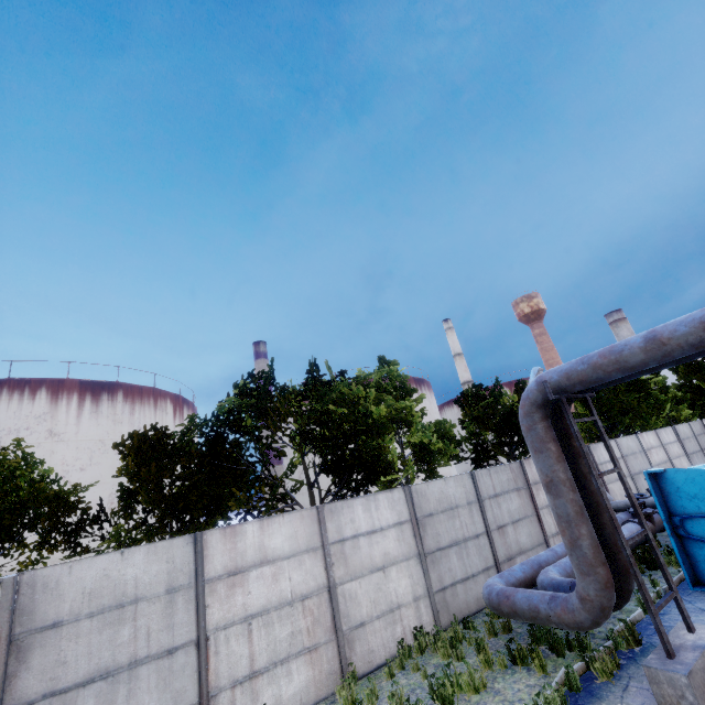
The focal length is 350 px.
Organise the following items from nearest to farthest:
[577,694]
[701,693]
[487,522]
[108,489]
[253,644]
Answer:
[701,693]
[577,694]
[253,644]
[487,522]
[108,489]

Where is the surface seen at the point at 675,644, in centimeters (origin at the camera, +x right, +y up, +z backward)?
(526, -475, -573)

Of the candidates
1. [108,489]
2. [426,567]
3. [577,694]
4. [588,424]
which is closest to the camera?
[577,694]

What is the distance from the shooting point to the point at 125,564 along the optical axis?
671cm

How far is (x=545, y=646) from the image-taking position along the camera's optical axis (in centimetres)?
768

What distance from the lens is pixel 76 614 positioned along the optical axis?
20.1ft

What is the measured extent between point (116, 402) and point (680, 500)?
245 ft

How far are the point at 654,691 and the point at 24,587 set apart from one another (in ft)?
33.3

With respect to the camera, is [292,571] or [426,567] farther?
[426,567]

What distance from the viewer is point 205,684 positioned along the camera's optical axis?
6562 mm

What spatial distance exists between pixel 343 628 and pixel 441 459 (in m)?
11.8

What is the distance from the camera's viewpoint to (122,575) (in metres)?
6.63

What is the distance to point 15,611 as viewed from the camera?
5789 mm

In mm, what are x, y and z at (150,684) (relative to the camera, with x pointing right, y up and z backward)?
(-3575, -5874, -6234)

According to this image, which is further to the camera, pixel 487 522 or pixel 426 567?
pixel 487 522

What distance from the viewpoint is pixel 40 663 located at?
5.70 meters

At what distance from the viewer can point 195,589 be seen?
279 inches

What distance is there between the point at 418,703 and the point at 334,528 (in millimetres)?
3619

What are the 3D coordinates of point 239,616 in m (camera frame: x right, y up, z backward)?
(-2.33, -5.46, -7.29)

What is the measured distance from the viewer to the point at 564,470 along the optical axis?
6797mm

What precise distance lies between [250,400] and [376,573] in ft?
24.1

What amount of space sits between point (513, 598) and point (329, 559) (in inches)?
163
